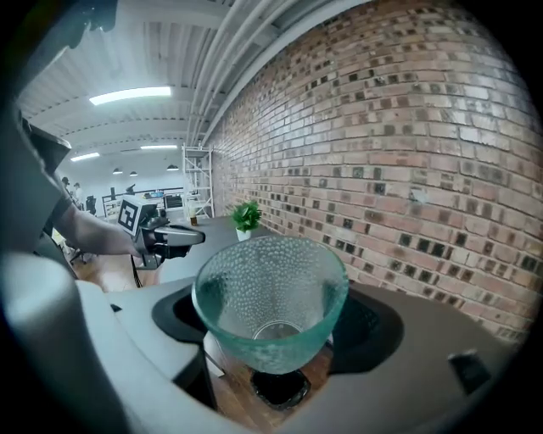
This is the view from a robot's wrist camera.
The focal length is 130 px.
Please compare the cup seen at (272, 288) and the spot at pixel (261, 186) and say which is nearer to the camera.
cup seen at (272, 288)
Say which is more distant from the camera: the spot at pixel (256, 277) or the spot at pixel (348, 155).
spot at pixel (348, 155)
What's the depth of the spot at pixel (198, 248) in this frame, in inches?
29.5
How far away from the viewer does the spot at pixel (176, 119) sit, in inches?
99.0
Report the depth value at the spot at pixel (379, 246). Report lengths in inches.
17.2
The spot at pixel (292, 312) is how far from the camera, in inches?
3.9
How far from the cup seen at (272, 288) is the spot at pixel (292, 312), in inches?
1.2
